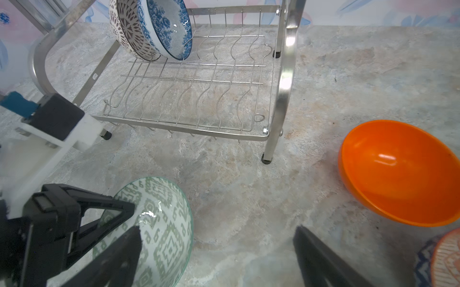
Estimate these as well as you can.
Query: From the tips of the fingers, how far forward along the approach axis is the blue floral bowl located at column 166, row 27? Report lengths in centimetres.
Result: The blue floral bowl located at column 166, row 27: 33 cm.
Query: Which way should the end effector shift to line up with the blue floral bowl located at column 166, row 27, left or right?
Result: Confirmed: left.
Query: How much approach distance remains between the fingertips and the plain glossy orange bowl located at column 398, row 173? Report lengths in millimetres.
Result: 104 mm more.
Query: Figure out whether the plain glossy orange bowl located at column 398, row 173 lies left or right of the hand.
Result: Should be right.
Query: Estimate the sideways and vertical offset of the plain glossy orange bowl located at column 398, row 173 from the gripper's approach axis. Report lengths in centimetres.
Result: It's 22 cm right and 3 cm down.
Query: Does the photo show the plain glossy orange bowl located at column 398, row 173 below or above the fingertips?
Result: In the photo, the plain glossy orange bowl located at column 398, row 173 is above the fingertips.
